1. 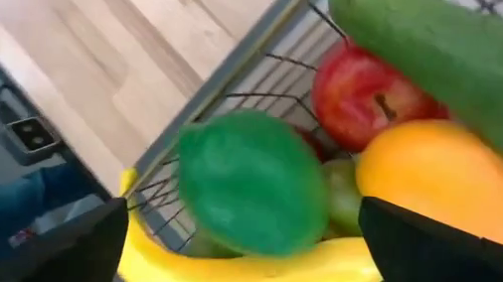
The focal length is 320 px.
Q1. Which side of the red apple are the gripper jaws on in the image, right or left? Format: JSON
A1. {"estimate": "left"}

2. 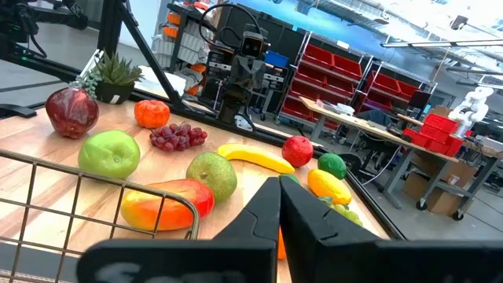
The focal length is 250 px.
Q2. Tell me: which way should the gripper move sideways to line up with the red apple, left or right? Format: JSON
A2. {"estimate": "left"}

